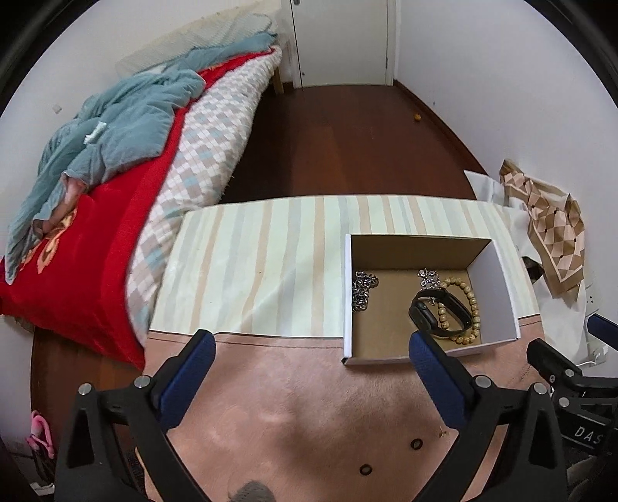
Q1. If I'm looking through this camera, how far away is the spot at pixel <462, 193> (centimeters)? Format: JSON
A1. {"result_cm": 95.3}

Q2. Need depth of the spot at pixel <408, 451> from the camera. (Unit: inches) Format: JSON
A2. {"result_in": 7.0}

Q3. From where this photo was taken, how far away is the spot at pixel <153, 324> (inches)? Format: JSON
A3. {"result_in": 10.7}

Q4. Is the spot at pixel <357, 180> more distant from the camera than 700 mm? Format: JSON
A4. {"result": true}

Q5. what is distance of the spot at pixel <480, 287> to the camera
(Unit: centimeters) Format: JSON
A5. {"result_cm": 24.1}

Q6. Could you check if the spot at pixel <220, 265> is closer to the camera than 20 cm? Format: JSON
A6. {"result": false}

